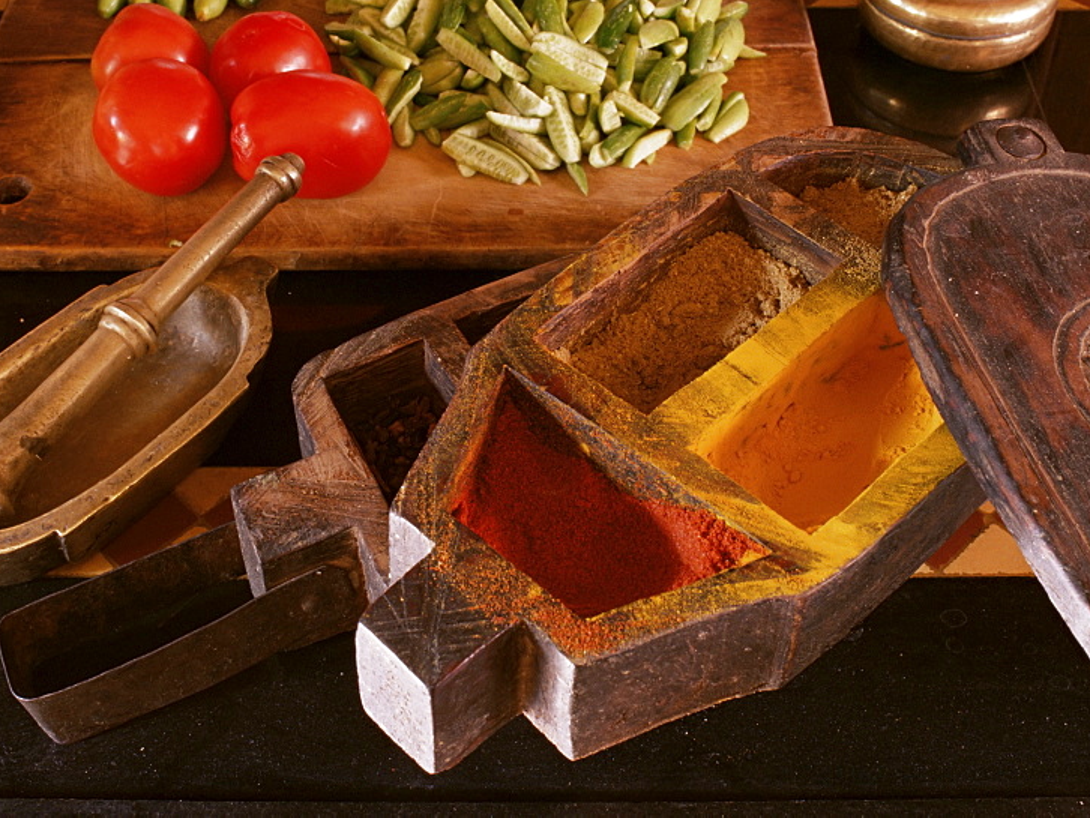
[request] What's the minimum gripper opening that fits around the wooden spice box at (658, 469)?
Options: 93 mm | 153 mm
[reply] 153 mm
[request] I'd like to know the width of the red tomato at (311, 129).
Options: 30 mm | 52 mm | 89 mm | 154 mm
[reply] 52 mm
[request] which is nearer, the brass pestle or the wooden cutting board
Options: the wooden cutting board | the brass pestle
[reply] the brass pestle
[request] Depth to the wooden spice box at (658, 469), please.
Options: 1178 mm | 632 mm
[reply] 632 mm
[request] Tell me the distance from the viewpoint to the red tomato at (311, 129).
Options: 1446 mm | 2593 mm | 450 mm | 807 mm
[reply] 807 mm
